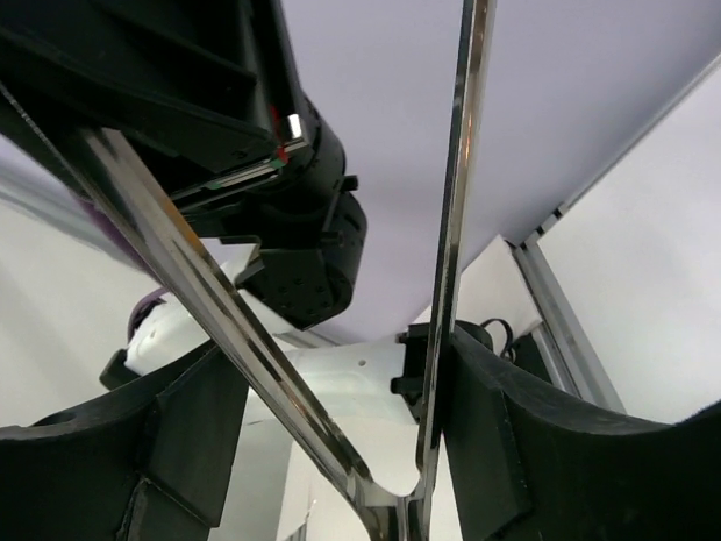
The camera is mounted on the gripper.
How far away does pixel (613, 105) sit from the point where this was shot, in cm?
52.2 centimeters
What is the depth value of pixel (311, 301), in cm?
29.1 centimeters
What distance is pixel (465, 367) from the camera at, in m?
0.105 meters
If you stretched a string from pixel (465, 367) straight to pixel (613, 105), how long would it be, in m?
0.537 meters
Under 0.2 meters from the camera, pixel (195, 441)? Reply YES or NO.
YES
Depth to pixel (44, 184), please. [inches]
23.1 inches
